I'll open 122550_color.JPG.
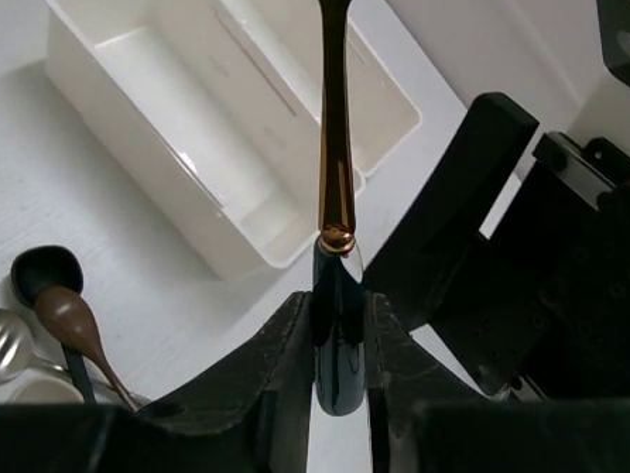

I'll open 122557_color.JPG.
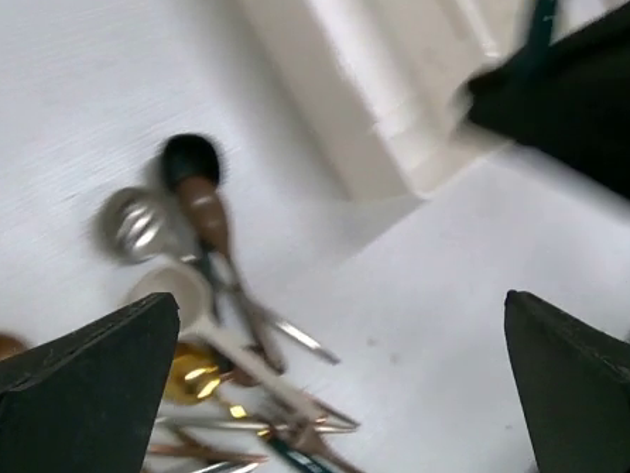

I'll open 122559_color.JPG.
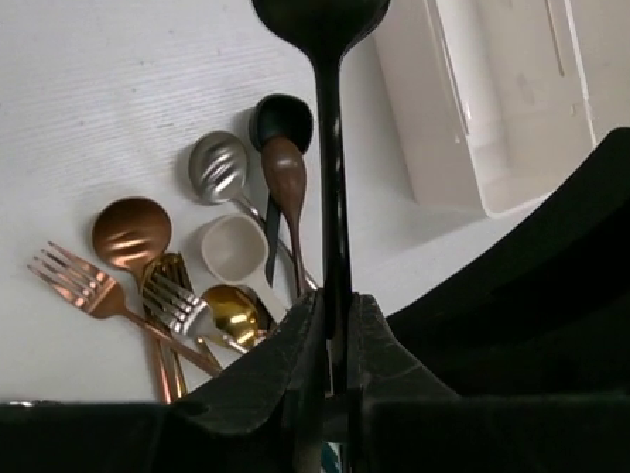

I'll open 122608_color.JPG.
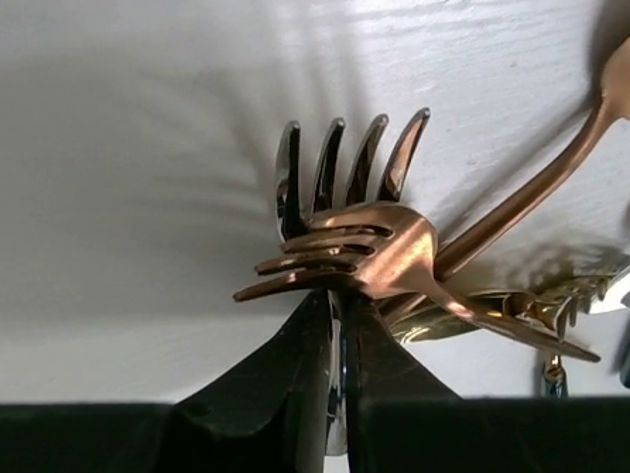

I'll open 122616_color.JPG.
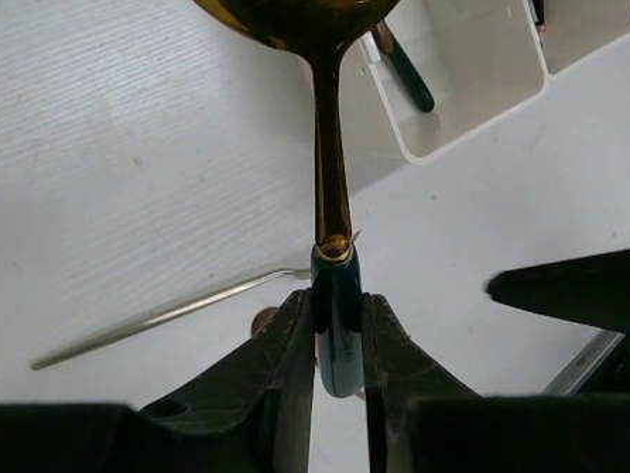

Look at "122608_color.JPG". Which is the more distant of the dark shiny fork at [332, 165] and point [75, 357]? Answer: point [75, 357]
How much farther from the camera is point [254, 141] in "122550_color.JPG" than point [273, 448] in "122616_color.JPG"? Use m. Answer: 0.494
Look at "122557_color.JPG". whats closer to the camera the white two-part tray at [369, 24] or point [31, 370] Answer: point [31, 370]
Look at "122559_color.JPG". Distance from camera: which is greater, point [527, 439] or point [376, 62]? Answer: point [376, 62]
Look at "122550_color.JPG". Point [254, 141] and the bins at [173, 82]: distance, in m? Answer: 0.095
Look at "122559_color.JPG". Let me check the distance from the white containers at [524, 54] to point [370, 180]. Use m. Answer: 0.184
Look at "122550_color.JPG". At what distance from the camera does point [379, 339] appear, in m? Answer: 0.104
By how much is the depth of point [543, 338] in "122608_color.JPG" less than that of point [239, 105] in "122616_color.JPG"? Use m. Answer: 0.190
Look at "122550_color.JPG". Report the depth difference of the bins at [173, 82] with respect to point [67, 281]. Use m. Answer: 0.134
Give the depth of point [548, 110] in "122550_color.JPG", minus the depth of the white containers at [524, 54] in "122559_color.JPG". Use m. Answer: 0.293
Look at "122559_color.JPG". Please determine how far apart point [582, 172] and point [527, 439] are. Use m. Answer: 0.125
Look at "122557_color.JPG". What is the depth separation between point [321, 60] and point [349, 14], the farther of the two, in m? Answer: 0.100
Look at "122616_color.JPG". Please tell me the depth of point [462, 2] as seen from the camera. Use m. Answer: 0.404
